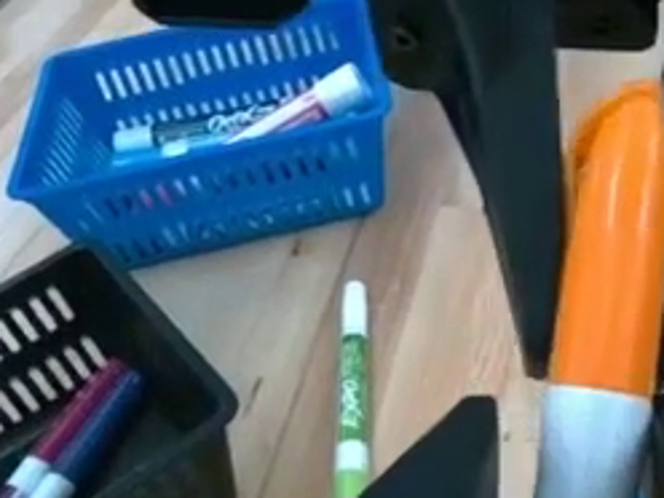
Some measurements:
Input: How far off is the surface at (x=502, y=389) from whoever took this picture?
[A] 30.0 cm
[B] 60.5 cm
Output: A
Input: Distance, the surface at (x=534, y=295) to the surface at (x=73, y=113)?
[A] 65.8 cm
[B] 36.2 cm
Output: B
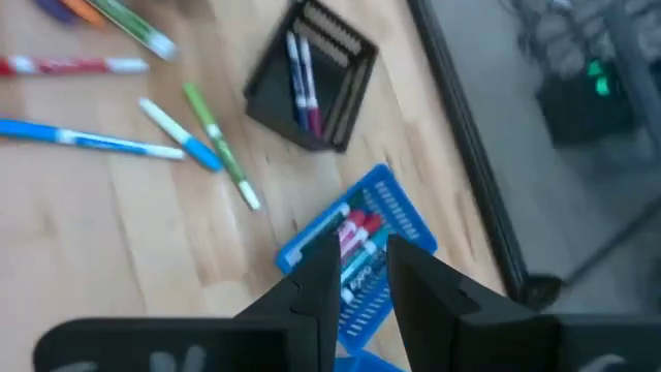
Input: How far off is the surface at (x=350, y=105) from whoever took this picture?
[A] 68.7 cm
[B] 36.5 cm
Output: B
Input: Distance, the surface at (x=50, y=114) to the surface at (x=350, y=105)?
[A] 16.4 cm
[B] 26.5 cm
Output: B
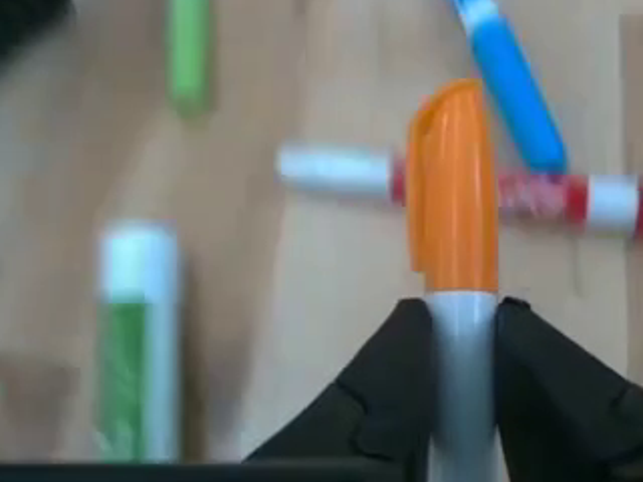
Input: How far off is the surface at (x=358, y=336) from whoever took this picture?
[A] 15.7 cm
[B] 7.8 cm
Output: A
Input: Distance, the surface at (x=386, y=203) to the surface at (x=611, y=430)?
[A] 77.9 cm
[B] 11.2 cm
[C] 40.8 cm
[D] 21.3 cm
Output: B
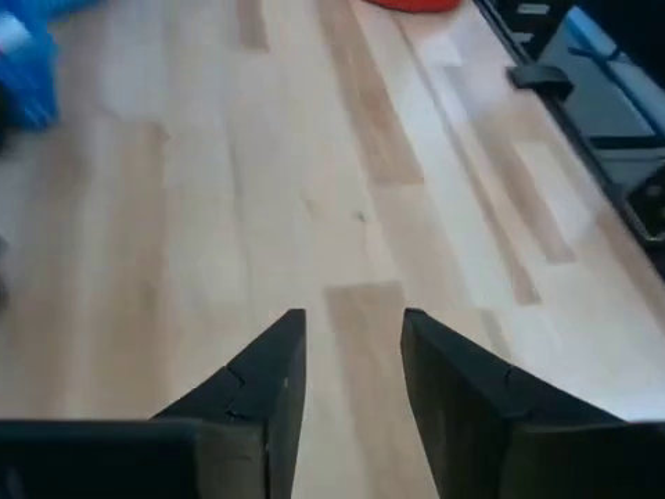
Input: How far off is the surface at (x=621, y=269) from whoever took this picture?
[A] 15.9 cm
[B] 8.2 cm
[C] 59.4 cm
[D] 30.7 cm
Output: D
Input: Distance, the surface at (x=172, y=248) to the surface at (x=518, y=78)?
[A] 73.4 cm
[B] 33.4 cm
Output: B
